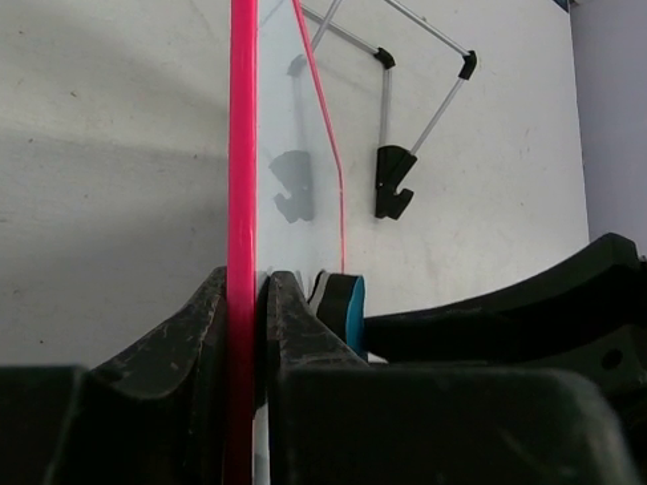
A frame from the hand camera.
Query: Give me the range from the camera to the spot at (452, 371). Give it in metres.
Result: Looks like 0.036 metres.
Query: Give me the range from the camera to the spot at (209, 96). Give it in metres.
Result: Looks like 0.392 metres.
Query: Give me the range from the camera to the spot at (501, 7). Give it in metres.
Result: Looks like 0.732 metres.
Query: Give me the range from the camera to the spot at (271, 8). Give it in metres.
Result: Looks like 0.153 metres.
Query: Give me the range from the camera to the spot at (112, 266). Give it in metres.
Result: Looks like 0.328 metres.
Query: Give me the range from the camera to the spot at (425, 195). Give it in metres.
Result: Looks like 0.563 metres.
